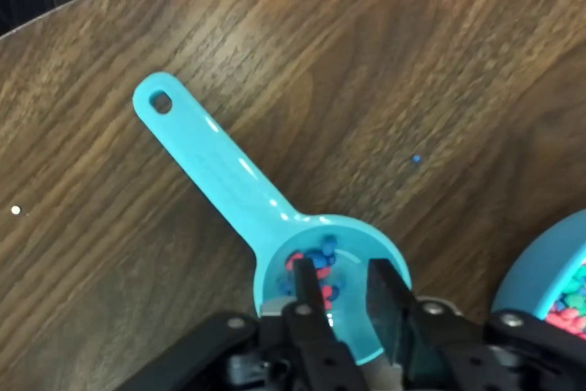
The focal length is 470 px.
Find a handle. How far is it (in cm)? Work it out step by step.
Location: (241, 192)
Edges: (140, 83), (284, 241)
Size in the image = √((284 − 140)² + (241 − 83)²) = 214 px
Real size ≈ 8.8 cm
Distance = focal length × real size / size in the image = 470 × 8.8 / 214 = 19.3 cm
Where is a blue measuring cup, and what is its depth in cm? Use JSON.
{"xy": [280, 232], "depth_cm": 19.2}
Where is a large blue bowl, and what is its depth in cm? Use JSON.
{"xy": [547, 264], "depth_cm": 17.5}
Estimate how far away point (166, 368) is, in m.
0.101
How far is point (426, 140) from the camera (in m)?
0.212
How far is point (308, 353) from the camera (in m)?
0.100
